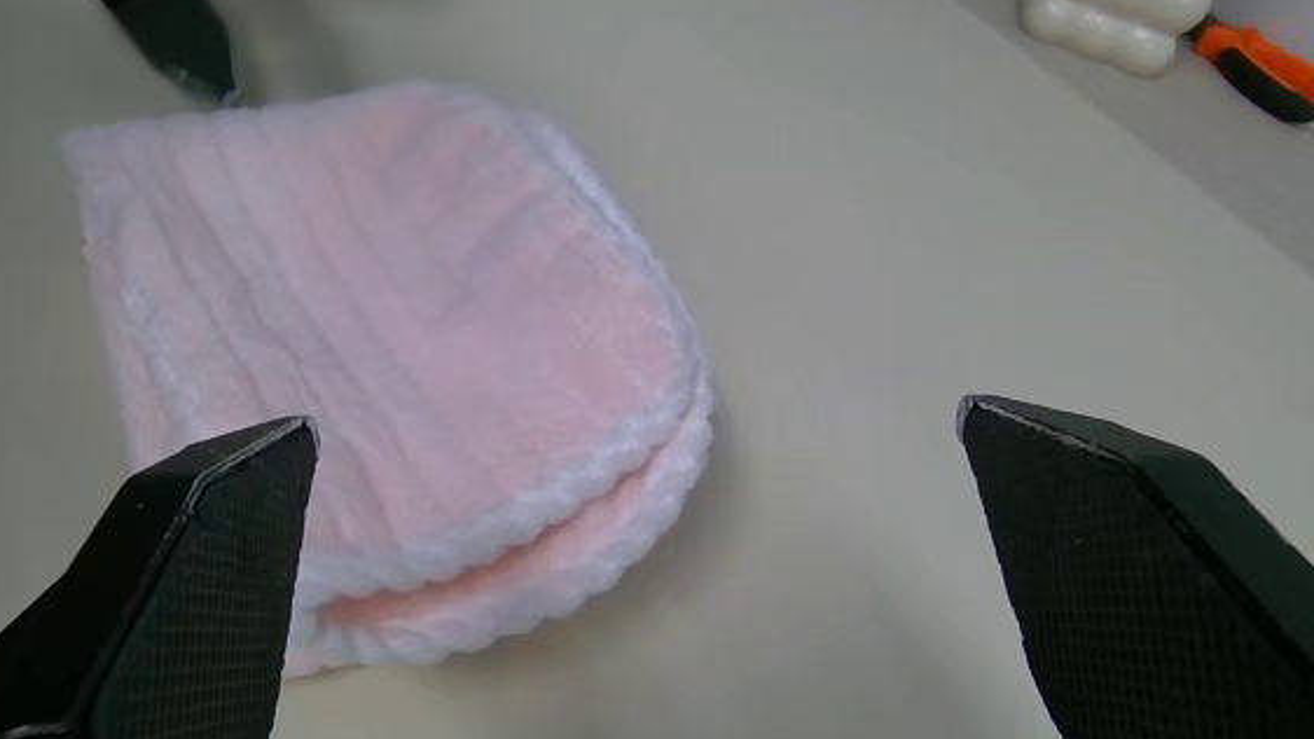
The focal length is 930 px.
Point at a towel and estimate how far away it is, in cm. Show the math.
Pixel: (403, 263)
Edges: (126, 420), (689, 315)
Size in pixels = √((689 − 126)² + (420 − 315)²) = 573 px
Real size ≈ 13.7 cm
Distance from the camera = focal length × real size ÷ size in pixels = 930 × 13.7 ÷ 573 = 22.2 cm
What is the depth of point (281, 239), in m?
0.243
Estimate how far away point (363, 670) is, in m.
0.190
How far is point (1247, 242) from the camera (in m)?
0.417
